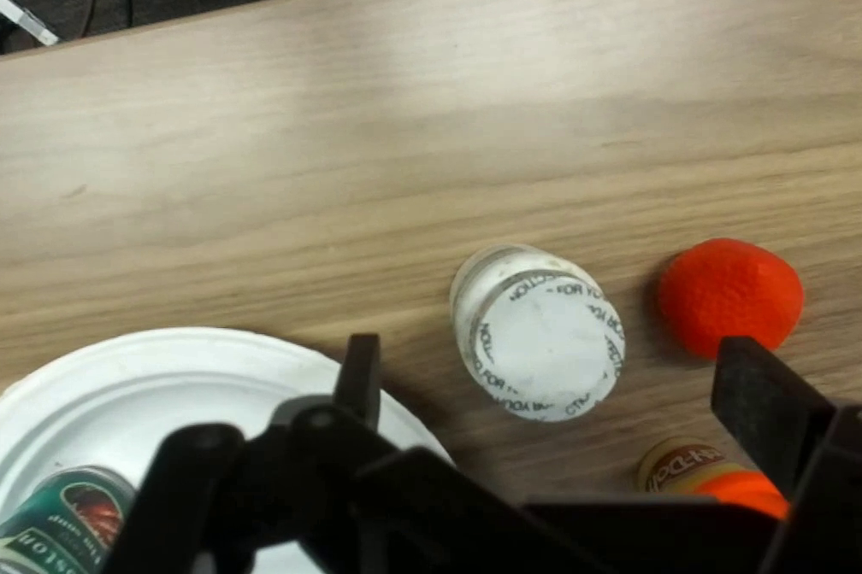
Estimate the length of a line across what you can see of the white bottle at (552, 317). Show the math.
True size ~ 4.1 cm
Opposite edges: (470, 374), (599, 286)
Apparent size = sqrt((599 - 470)**2 + (374 - 286)**2) = 156 px
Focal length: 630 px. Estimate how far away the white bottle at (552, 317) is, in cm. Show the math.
Distance = focal length * true size / apparent size = 630 * 4.1 / 156 = 16.6 cm
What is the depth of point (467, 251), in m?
0.244
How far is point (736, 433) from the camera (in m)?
0.149
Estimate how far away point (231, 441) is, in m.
0.107
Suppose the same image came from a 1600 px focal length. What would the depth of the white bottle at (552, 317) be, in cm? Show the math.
Distance = focal length * true size / apparent size = 1600 * 4.1 / 156 = 42.1 cm
